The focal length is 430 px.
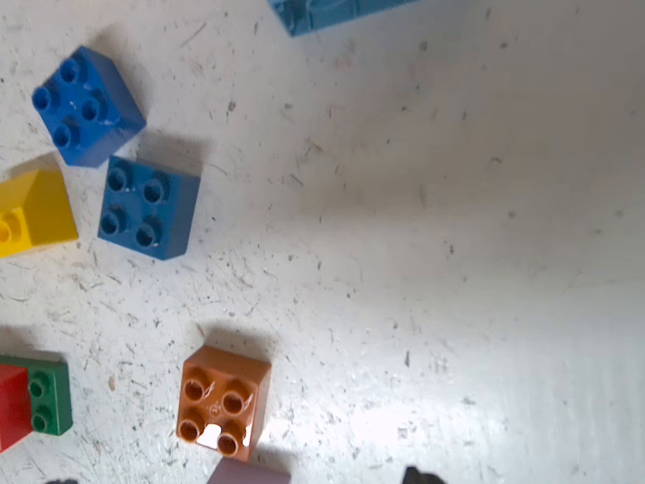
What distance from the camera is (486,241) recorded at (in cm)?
16.6

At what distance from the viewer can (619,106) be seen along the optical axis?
159 millimetres

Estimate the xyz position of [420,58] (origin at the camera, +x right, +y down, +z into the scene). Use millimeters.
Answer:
(32, -59, 164)

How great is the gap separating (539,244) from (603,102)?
1.76 inches

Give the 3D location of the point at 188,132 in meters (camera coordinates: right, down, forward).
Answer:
(-0.056, -0.043, 0.173)

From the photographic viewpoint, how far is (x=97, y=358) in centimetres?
18.6

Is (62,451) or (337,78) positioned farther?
(62,451)

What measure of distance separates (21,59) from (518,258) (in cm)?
22.3

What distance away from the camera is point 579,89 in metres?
0.16

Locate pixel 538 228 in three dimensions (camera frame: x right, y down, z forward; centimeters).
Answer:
(7.0, -0.4, 16.4)

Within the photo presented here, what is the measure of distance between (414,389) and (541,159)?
8.6 cm

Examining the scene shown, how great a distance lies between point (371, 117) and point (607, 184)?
77mm

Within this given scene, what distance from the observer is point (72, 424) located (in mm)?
189

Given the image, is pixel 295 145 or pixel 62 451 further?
pixel 62 451

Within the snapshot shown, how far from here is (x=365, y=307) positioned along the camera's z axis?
0.17m

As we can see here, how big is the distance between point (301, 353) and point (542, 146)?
10.8 centimetres

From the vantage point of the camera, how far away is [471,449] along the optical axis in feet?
0.56

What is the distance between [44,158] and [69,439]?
0.13m

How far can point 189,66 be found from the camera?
171mm

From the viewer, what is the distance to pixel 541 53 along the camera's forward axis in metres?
0.16

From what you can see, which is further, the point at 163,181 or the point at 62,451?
the point at 62,451
